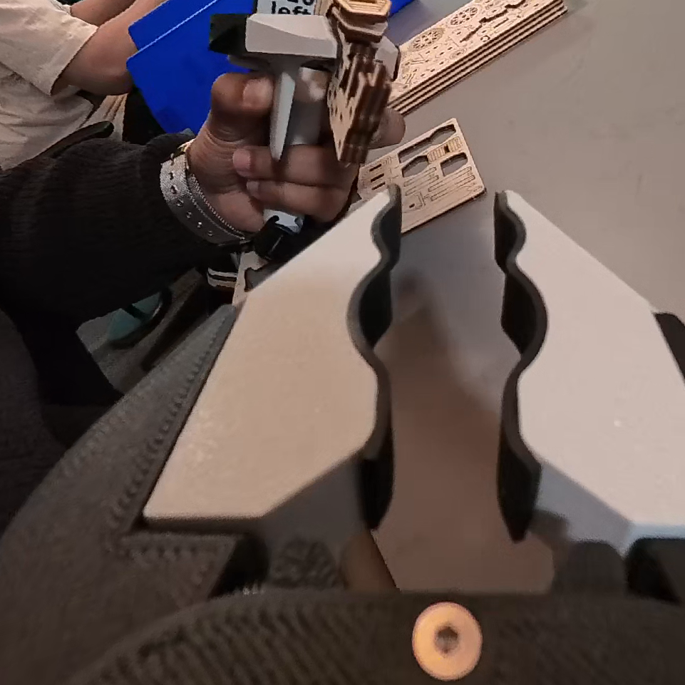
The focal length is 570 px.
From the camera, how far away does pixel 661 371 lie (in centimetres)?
7.7

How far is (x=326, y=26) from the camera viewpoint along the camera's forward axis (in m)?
0.195

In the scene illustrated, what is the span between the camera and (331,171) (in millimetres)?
288

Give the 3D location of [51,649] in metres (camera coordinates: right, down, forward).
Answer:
(-0.025, 0.027, 0.064)

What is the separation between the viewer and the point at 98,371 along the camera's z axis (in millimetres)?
435

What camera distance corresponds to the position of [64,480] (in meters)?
0.078

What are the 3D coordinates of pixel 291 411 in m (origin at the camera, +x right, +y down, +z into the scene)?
(-0.005, 0.008, 0.081)

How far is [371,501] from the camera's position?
80mm

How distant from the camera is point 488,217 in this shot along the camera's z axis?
0.917 feet

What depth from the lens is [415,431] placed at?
232 millimetres

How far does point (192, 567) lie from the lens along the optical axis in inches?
2.68

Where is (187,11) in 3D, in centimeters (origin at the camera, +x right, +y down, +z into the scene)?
(-17.7, -39.3, 66.0)
